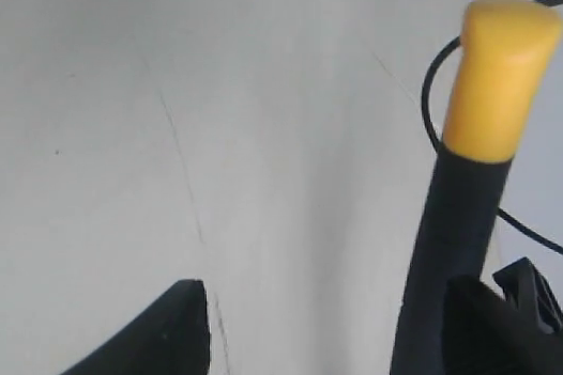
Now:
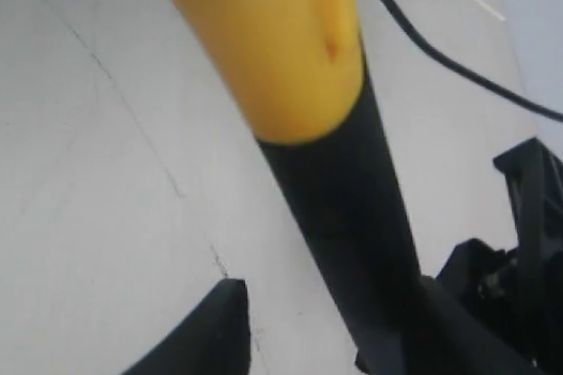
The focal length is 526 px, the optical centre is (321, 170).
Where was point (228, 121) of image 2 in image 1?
[249, 190]
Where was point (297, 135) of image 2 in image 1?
moved
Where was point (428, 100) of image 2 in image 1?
[410, 229]
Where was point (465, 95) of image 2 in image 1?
hidden
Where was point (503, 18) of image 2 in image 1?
hidden
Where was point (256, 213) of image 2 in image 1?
[253, 270]
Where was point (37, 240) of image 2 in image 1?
[88, 231]
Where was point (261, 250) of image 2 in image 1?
[250, 302]
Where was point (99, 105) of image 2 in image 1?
[159, 147]
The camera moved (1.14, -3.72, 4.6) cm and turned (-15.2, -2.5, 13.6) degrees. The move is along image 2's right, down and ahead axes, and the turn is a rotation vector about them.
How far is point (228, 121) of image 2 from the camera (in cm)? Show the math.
Match in image 1: (249, 190)
Lens distortion: small
Corrected for the turn = (249, 190) rotated by (15.2, 2.5, -13.6) degrees = (261, 64)
Shift in y = 64 - 121 = -57 px
Pixels from centre = 64 - 170 = -106 px
Depth = (focal length * move down - pixels from centre * move ahead) / shift = (526 * (-3.72) - (-106) * 4.6) / (-57) = (-1956.72 - (-487.6)) / (-57) = -1469.12 / (-57) = 25.8 cm
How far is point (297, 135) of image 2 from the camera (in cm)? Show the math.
Match in image 1: it moved, so can't triangulate
Depth by eye ~ 8.0 cm
